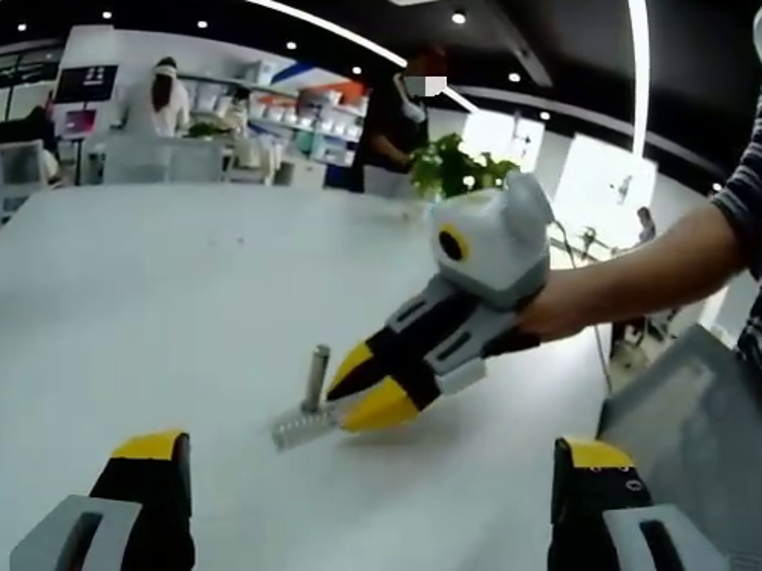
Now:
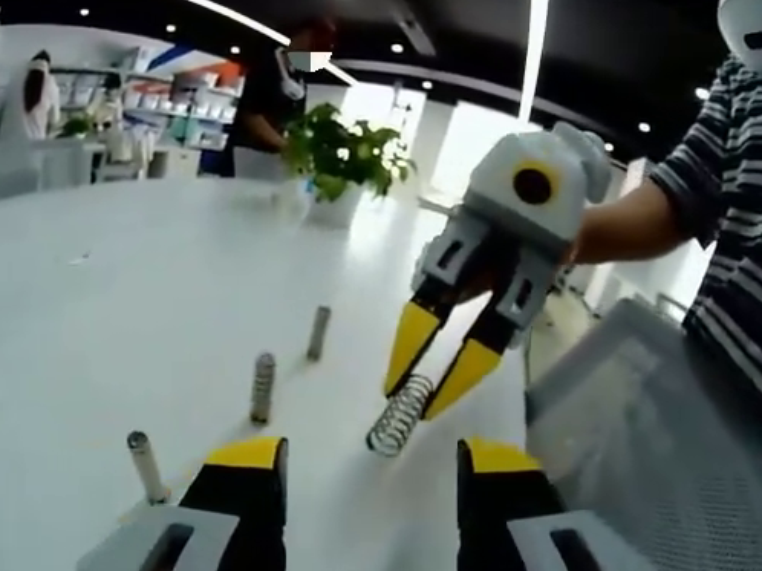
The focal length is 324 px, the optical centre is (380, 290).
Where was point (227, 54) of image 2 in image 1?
[348, 74]
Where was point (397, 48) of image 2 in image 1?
[514, 77]
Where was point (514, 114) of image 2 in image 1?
[628, 148]
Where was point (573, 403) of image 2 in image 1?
[641, 413]
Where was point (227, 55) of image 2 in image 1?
[349, 75]
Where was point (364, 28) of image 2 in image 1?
[481, 56]
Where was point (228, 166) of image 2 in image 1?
[357, 182]
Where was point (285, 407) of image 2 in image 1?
hidden
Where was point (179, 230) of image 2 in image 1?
[322, 233]
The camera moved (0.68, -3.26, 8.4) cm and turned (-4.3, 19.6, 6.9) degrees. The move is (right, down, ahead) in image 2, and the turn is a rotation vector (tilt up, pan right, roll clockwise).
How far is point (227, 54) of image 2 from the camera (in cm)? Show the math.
Same point in image 1: (348, 74)
Lens distortion: too large to triangulate
Depth by eye ≈ 358.3 cm
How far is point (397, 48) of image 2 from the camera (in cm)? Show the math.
Same point in image 1: (514, 77)
Lens distortion: too large to triangulate
Depth by eye ≈ 381.9 cm
